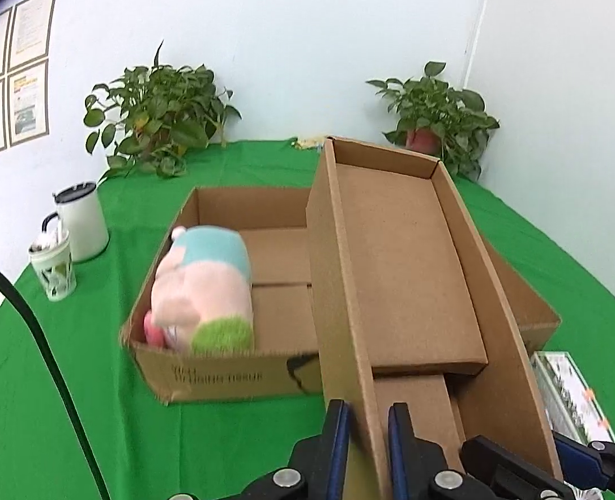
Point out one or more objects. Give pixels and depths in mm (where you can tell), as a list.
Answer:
- small cup [54, 266]
- long narrow cardboard box [411, 289]: 168 mm
- large shallow cardboard tray [230, 373]: 266 mm
- white mug [80, 221]: 460 mm

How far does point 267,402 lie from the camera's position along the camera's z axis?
0.945 ft

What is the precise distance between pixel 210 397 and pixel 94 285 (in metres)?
0.27

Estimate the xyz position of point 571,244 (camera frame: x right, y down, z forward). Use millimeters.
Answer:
(647, -46, 687)

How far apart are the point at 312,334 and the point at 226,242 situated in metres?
0.14

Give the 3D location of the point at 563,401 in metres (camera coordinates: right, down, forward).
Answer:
(0.257, 0.144, 0.254)

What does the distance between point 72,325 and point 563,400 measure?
56.7 cm

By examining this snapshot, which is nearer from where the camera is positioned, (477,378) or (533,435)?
(533,435)

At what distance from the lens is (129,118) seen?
85.8cm

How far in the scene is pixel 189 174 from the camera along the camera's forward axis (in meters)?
0.83

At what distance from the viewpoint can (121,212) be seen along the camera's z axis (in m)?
0.63

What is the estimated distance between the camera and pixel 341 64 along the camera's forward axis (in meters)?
1.06

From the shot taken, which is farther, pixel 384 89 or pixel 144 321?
pixel 384 89

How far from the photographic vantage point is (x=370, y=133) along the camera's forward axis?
1.21 m

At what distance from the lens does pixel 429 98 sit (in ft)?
3.20

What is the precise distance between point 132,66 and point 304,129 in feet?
2.17

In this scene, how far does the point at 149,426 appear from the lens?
254mm

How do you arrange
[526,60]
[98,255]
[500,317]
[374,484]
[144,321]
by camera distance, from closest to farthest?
[374,484]
[500,317]
[144,321]
[98,255]
[526,60]
